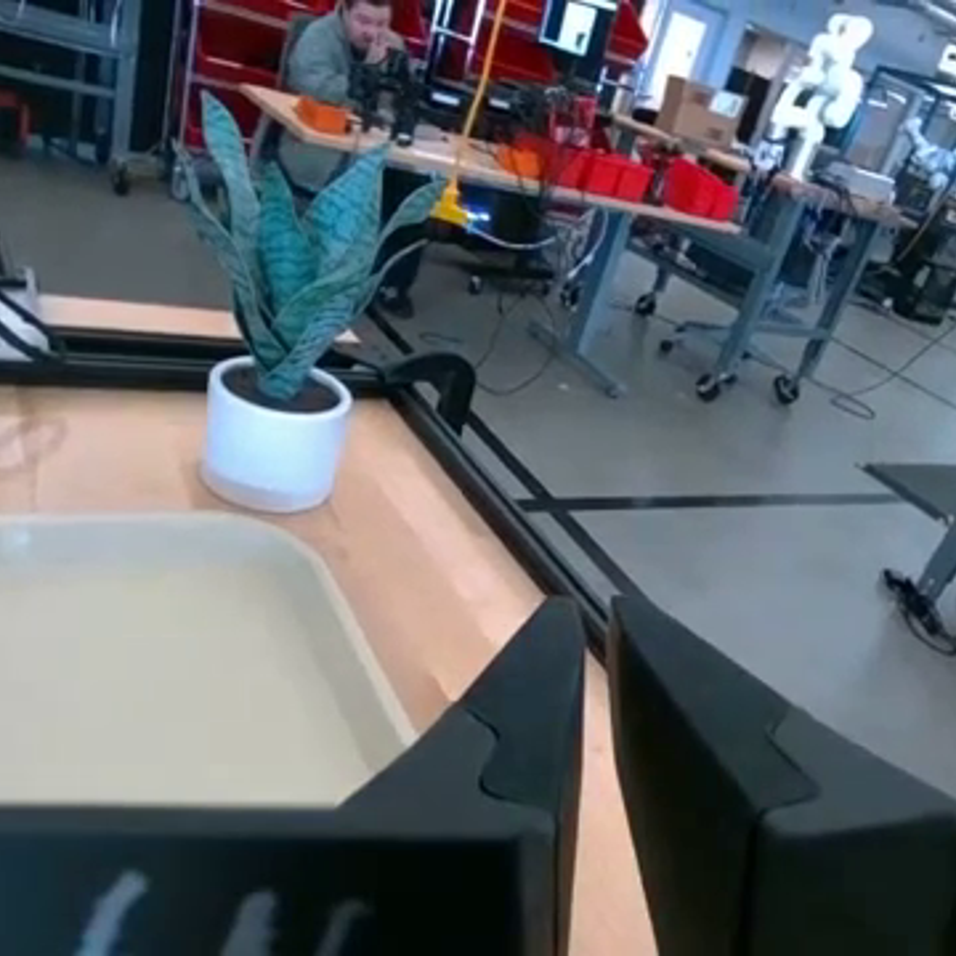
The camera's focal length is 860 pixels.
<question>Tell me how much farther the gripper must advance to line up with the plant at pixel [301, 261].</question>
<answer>42.8 centimetres in the pointing direction.</answer>
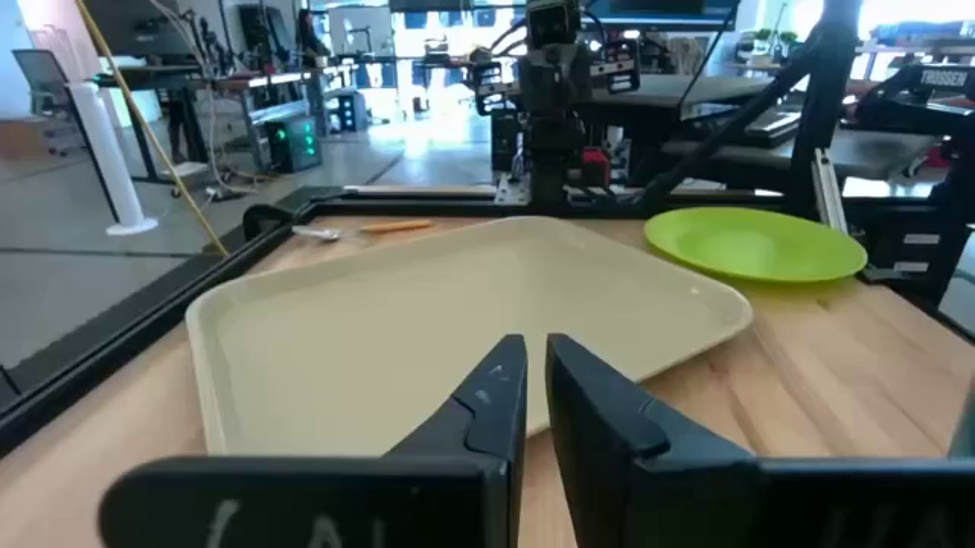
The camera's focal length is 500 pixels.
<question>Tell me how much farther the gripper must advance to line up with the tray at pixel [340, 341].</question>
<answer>30.0 centimetres in the pointing direction.</answer>
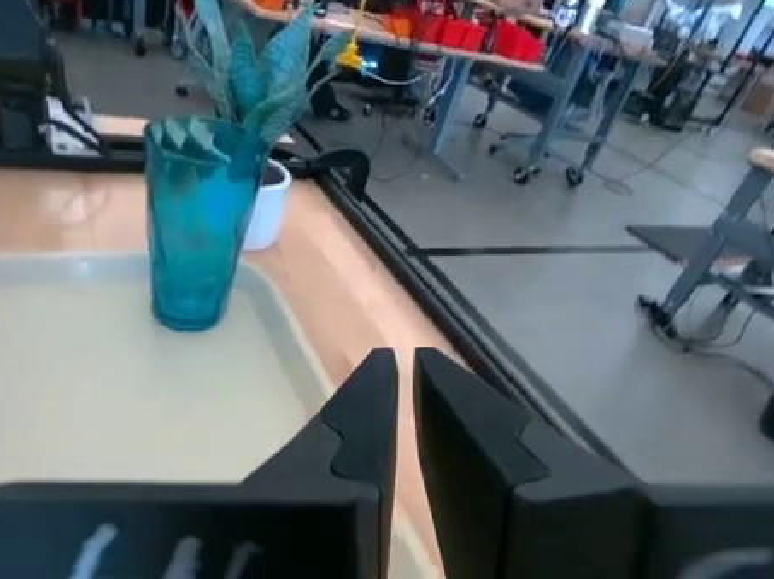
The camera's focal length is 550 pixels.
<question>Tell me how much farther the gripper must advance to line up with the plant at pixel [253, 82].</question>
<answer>43.4 centimetres in the pointing direction.</answer>
